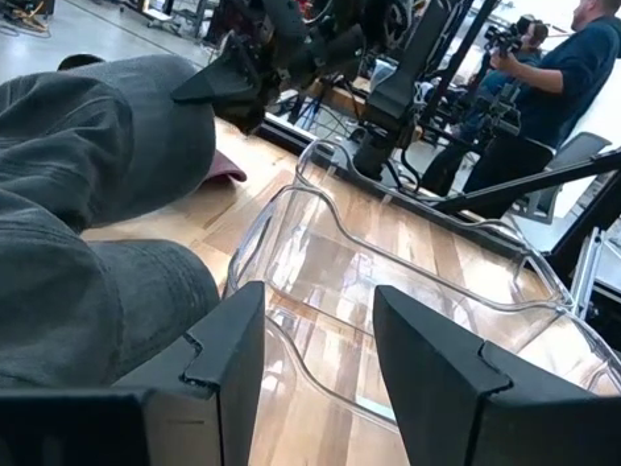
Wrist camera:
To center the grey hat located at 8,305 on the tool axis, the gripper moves 14.8 centimetres left and 4.9 centimetres down.
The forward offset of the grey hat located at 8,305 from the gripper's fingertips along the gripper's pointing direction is 8.4 centimetres.
